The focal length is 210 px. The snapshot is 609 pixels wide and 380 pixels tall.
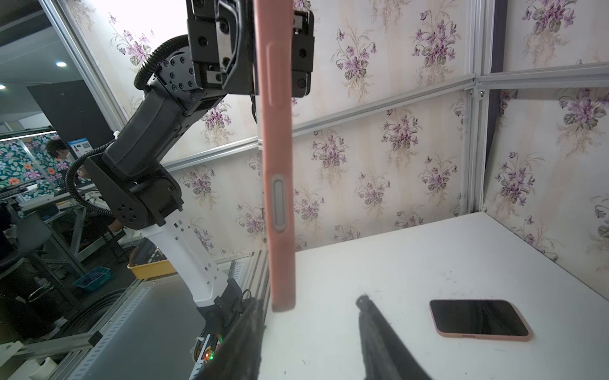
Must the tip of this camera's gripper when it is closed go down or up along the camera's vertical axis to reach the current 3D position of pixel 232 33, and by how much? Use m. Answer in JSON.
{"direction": "up", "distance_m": 0.158}

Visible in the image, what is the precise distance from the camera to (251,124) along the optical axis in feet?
2.173

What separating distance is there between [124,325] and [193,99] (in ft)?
2.536

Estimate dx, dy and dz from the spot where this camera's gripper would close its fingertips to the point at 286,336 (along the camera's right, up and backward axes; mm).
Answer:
(-47, -275, -410)

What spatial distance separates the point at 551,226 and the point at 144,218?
0.881m

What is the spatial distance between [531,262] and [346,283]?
0.441 meters

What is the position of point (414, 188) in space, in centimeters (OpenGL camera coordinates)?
(37.5, 0.0, -74.5)

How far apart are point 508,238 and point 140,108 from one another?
864mm

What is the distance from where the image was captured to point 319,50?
0.592 metres

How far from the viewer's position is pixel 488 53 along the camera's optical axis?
55.9 centimetres

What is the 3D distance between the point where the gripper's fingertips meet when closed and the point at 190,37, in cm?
20.6

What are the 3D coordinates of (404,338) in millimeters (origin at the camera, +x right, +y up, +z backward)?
(202, -287, -438)

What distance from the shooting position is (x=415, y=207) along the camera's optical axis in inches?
30.36

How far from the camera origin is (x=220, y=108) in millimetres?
649

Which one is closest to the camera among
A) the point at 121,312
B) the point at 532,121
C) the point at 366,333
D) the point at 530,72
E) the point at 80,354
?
the point at 366,333

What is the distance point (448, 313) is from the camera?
44.8 cm

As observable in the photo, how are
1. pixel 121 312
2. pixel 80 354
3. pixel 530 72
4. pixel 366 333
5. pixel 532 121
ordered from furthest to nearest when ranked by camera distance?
1. pixel 121 312
2. pixel 80 354
3. pixel 532 121
4. pixel 530 72
5. pixel 366 333

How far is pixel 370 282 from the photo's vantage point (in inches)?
22.75

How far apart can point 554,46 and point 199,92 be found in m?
0.727

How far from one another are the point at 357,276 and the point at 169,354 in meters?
0.522

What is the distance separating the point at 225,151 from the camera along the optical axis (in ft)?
2.184

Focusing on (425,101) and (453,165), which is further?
(453,165)

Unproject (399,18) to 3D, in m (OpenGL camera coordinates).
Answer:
(0.244, 0.419, -0.561)

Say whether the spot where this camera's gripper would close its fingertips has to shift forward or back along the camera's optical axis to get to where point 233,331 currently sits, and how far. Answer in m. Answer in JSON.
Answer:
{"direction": "back", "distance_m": 0.022}

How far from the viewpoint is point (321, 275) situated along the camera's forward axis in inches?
25.35

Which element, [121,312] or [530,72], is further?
[121,312]
